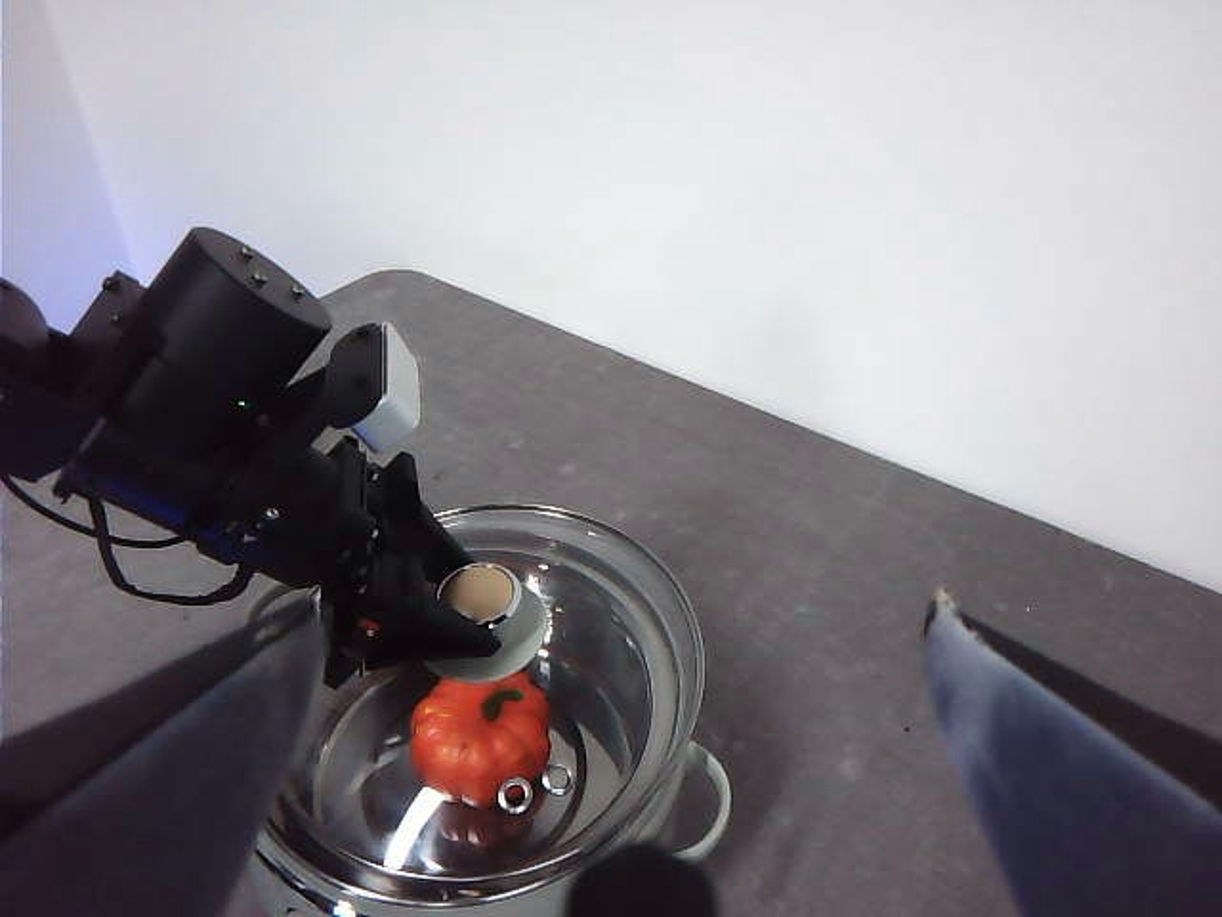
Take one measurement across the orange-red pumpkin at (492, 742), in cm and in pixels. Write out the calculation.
Actual size ≈ 8.1 cm
Endpoints: (409, 742), (550, 742)
Apparent size = 550 - 409 = 141 px
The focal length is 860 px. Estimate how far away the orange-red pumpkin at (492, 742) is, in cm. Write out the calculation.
Depth = focal length * actual size / apparent size = 860 * 8.1 / 141 = 49.4 cm
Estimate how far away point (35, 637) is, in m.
0.644
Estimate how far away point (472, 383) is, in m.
0.929
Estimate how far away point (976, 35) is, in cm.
62.6
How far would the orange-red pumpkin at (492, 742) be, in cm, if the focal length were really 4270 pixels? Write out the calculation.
Depth = focal length * actual size / apparent size = 4270 * 8.1 / 141 = 245.3 cm
